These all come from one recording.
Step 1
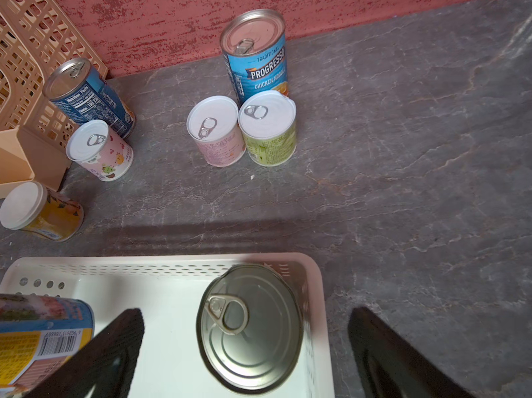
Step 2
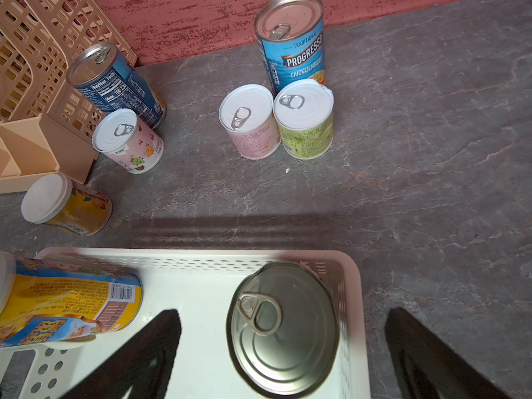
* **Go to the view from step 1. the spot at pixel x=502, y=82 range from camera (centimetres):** 33
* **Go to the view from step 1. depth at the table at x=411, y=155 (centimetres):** 31
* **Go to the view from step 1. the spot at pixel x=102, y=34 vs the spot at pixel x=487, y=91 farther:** spot at pixel x=102, y=34
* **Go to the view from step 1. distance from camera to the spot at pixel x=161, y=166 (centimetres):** 36
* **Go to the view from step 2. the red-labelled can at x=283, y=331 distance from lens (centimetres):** 15
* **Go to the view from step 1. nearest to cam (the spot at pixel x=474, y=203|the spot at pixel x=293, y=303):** spot at pixel x=293, y=303
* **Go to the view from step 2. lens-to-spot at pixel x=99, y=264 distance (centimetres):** 27
